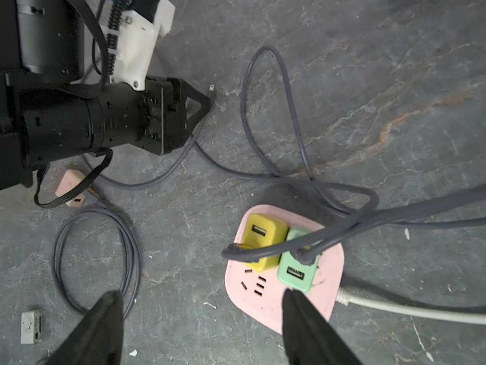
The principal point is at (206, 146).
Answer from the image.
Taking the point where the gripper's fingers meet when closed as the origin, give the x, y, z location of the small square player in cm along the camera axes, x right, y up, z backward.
-24.5, -18.9, -30.2

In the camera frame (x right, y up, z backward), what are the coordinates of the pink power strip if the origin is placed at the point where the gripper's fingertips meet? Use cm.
6.2, -8.2, -16.3

